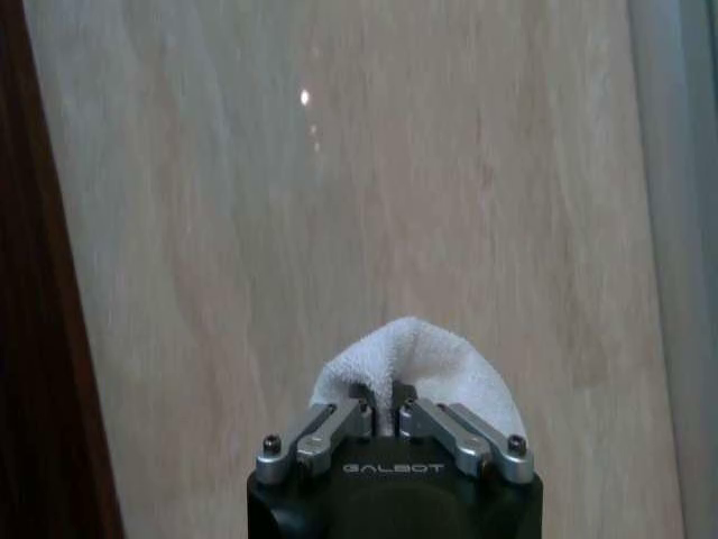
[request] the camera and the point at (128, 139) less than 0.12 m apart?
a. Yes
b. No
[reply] b
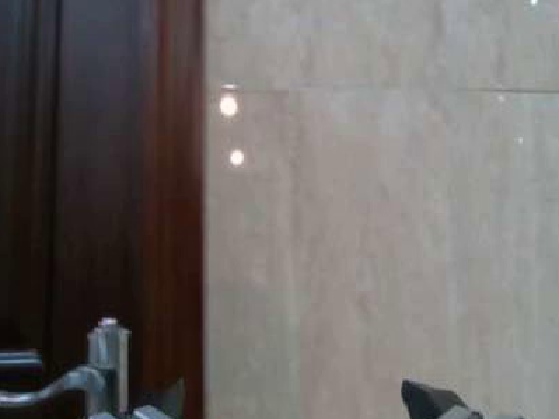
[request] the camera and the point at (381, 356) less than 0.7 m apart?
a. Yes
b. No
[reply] a
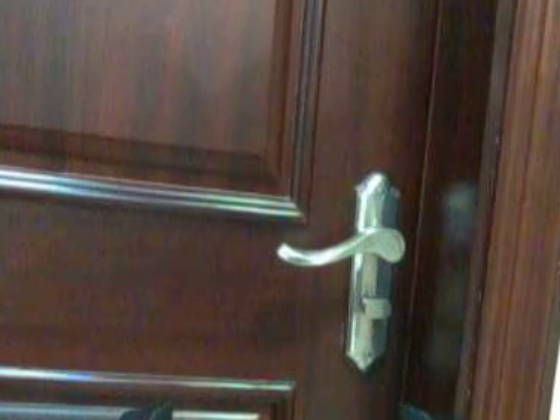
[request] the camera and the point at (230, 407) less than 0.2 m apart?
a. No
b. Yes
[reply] a
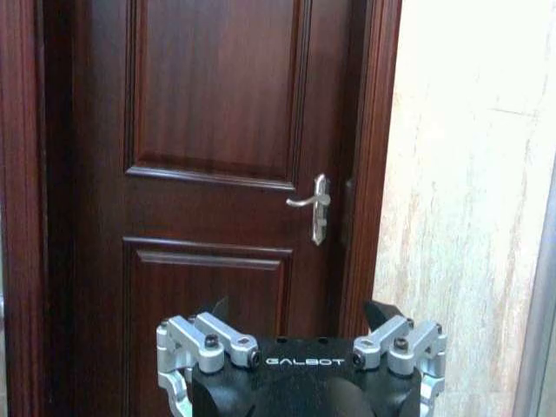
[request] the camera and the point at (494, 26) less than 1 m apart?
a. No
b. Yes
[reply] b
